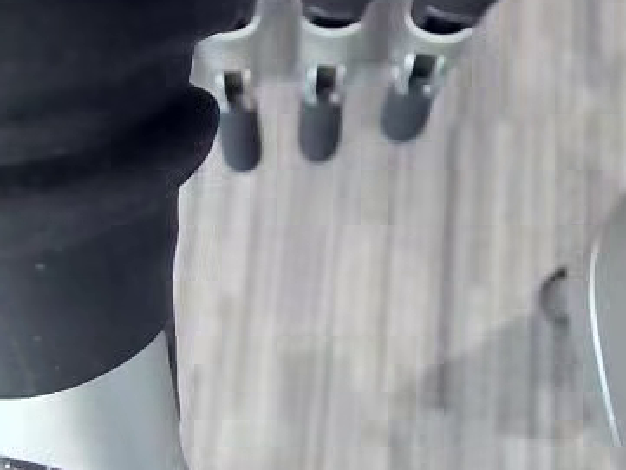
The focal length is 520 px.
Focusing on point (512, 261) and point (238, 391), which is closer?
point (512, 261)

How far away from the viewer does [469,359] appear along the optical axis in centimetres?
63.1

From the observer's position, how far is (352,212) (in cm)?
73.1

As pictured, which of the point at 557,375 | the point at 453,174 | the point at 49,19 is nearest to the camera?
the point at 49,19

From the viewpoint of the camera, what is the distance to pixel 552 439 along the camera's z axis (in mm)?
579

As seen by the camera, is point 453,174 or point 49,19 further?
point 453,174

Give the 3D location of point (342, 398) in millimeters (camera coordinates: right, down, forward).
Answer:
(38, 209, 686)

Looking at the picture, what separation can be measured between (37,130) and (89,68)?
0.016 metres

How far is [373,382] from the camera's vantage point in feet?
2.207

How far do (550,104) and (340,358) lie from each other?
41.7cm

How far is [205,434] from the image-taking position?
2.477ft

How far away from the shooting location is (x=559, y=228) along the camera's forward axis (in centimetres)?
61.8

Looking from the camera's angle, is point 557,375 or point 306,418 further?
point 306,418

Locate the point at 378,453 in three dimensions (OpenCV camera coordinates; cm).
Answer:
(8.0, 26.5, 65.2)

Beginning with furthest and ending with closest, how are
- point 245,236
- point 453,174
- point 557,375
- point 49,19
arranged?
point 245,236 → point 453,174 → point 557,375 → point 49,19

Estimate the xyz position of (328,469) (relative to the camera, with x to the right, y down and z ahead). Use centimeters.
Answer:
(1.9, 29.3, 67.4)

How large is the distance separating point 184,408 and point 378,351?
12.09 inches

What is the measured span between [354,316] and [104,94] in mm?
633

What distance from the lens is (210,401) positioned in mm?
763

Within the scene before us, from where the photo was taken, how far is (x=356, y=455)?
663 mm

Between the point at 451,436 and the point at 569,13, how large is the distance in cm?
54.4

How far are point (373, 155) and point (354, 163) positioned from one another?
3.0 cm

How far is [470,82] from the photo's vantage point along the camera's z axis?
0.696m
